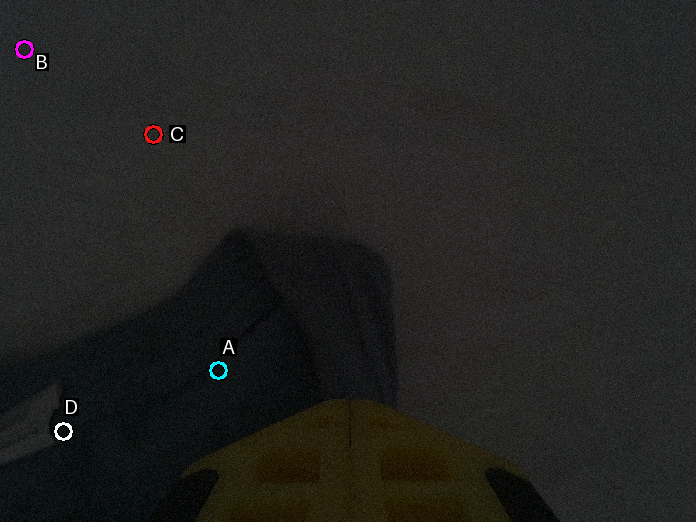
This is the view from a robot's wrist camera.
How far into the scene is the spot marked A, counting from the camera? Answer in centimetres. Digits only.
14.4
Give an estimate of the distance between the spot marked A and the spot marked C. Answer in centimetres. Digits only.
8.4
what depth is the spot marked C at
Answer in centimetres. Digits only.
14.6
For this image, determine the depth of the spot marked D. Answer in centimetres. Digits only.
13.8
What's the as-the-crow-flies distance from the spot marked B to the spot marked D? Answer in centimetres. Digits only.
12.6
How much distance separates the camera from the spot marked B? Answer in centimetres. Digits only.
13.9
